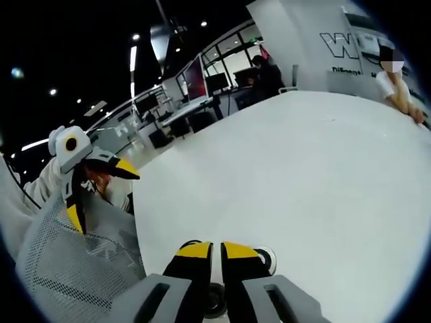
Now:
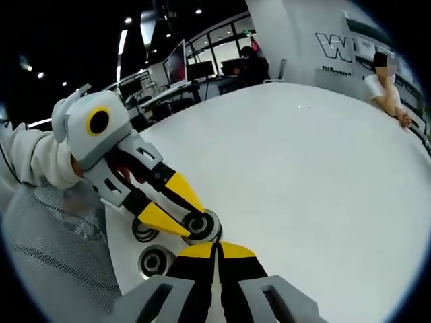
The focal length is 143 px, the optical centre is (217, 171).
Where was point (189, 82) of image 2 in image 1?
[211, 98]
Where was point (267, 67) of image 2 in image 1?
[280, 74]
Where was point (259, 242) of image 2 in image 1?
[308, 266]
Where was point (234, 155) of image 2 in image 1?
[273, 178]
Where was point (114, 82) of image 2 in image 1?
[129, 98]
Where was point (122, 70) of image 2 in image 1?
[136, 87]
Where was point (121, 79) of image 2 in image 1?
[136, 95]
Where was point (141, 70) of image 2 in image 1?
[155, 85]
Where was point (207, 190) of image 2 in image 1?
[252, 217]
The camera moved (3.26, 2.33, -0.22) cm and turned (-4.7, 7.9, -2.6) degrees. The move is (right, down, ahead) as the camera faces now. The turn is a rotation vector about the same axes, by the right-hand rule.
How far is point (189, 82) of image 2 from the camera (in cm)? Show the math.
In image 1: (211, 98)
Lens distortion: too large to triangulate
Depth ≈ 54.7 cm
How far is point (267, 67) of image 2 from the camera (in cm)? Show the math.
In image 1: (280, 74)
Lens distortion: too large to triangulate
Depth ≈ 165.7 cm
